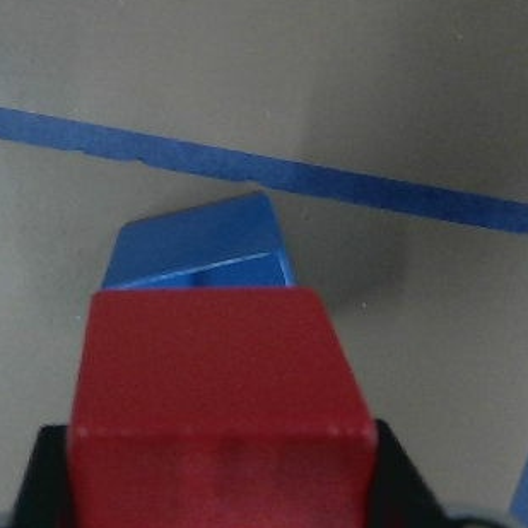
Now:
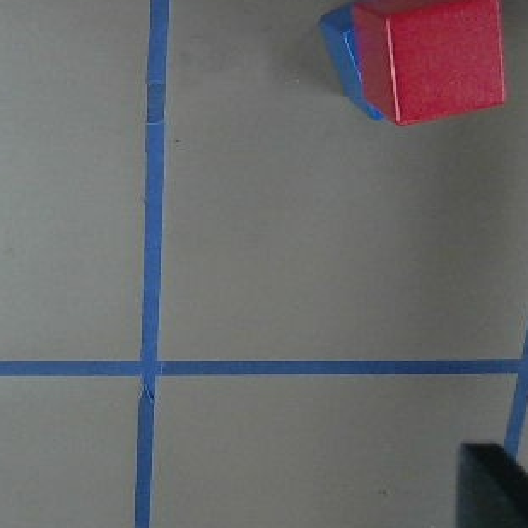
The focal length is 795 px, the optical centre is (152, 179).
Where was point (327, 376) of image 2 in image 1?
out of view
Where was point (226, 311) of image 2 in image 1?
out of view
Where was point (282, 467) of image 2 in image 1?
out of view
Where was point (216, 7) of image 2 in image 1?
out of view
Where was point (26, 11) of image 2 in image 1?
out of view
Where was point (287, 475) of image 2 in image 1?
out of view
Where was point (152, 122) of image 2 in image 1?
out of view
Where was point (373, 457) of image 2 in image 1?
out of view
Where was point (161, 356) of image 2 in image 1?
out of view
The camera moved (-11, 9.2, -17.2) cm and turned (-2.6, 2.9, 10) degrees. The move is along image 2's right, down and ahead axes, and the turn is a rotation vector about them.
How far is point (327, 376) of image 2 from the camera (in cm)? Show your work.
In image 1: out of view, so can't triangulate
Depth by eye ≈ 49.4 cm
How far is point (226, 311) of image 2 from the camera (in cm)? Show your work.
In image 1: out of view, so can't triangulate
Depth by eye ≈ 47.7 cm
